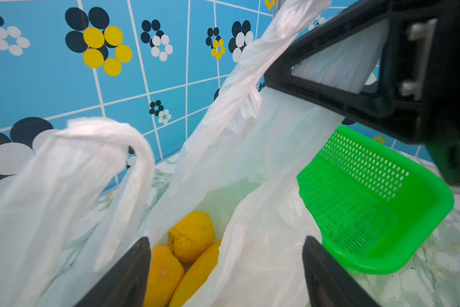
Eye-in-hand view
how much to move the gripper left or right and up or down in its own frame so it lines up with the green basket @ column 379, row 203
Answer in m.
Move the gripper 0.310 m right and 0.216 m down.
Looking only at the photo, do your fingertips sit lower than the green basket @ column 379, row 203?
Yes.
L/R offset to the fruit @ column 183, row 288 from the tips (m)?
I'd say 0.044 m left.
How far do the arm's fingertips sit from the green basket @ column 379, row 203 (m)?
Looks like 0.445 m.
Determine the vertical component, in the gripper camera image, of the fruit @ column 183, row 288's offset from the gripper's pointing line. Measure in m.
Go 0.159 m down.
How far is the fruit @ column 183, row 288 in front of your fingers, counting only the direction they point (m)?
Roughly 0.066 m.
